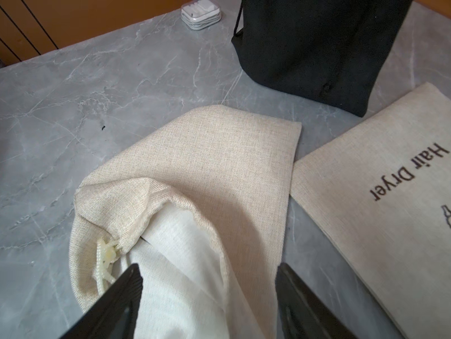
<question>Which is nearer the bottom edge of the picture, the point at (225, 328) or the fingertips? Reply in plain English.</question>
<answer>The point at (225, 328) is nearer the bottom of the picture than the fingertips.</answer>
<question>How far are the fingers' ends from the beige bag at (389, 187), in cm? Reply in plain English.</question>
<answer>Straight-line range from the fingertips to the beige bag at (389, 187): 19.2 cm.</answer>
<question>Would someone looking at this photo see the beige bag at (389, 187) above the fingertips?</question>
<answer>Yes.</answer>
